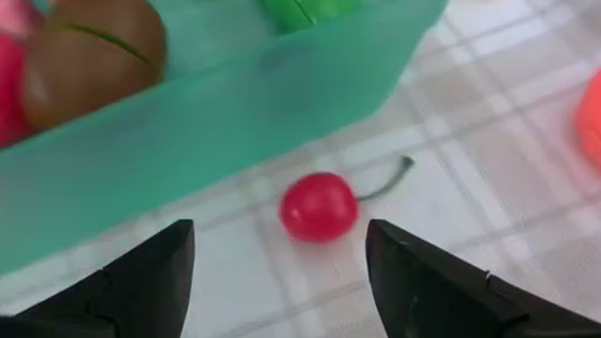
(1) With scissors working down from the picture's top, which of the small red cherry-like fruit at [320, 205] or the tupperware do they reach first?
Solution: the tupperware
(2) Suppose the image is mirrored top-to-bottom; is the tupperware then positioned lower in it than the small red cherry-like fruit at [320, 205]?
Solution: yes
